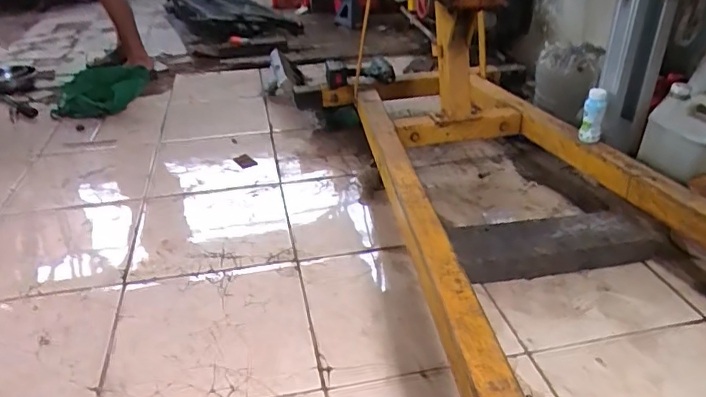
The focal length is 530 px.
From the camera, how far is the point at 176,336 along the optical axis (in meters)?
1.069

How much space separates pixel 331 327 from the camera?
3.589 ft

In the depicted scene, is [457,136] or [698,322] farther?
[457,136]

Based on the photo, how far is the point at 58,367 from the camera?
3.232 feet

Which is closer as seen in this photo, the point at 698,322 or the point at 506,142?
the point at 698,322

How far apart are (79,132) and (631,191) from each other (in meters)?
1.615

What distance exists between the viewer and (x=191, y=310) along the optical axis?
3.661 feet

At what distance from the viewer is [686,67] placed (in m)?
1.404

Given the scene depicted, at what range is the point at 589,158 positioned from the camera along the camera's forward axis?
132.4cm

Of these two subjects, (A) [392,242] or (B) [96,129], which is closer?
(A) [392,242]

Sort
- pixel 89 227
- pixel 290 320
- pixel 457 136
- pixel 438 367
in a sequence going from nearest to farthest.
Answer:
pixel 438 367, pixel 290 320, pixel 89 227, pixel 457 136

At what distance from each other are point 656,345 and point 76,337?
44.44 inches

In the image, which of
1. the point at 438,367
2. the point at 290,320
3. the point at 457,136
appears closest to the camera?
the point at 438,367

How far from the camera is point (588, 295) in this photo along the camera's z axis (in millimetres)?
1146

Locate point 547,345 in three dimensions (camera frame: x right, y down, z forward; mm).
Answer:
(381, 289, 1050)

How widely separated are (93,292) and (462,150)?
3.544 ft

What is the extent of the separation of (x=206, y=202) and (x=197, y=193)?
0.038 metres

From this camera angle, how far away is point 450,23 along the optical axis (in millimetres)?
1496

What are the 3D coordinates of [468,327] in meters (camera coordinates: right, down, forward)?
(0.187, 0.209, 0.864)

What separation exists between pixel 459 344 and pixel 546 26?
167.0cm

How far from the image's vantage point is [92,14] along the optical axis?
2.059 metres

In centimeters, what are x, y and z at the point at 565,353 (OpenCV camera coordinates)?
(40.8, 29.9, 102.7)

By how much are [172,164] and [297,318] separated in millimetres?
771
